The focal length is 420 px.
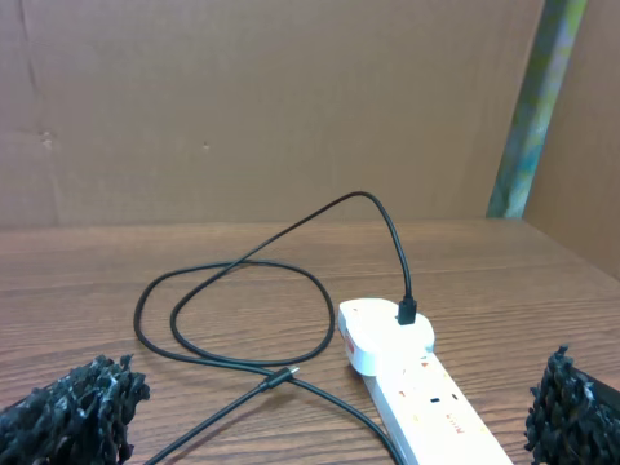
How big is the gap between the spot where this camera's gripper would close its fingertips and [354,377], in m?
0.274

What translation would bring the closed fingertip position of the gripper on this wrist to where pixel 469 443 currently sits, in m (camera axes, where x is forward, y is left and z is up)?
(0.173, -0.099, -0.104)

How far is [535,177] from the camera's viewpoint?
0.673m

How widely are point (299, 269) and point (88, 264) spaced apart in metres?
0.241

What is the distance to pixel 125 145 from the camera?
55.6 cm

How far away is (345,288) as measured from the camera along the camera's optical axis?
0.478 m

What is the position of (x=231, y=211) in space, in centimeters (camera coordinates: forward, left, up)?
(61.7, 11.2, 3.1)

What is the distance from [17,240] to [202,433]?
0.394 m

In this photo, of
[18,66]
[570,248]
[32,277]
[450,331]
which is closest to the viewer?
[450,331]

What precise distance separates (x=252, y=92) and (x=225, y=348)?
33.8 cm

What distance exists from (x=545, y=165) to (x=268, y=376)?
560 mm

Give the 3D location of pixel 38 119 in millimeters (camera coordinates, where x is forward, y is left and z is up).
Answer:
(528, 330, 138)

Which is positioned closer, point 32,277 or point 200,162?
point 32,277

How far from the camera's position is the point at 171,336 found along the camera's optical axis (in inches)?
15.37

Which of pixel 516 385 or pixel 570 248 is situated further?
pixel 570 248

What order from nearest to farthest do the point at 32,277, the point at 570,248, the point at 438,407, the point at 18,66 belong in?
the point at 438,407
the point at 32,277
the point at 18,66
the point at 570,248

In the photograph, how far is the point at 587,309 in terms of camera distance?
1.519ft

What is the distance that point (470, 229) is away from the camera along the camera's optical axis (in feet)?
2.147

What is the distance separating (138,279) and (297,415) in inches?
9.95

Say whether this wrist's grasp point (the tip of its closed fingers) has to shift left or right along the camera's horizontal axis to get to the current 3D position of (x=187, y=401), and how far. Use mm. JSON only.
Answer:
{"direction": "left", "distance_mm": 98}

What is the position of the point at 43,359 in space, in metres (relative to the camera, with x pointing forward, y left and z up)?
(0.358, 0.219, -0.105)

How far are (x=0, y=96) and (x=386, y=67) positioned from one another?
0.478 m

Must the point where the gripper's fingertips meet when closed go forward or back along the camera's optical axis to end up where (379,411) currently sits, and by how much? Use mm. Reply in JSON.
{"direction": "forward", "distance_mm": 223}

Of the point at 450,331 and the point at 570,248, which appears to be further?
the point at 570,248

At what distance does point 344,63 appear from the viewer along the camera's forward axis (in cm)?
56.1

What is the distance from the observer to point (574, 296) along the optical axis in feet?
1.591

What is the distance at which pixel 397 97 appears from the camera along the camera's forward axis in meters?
0.592
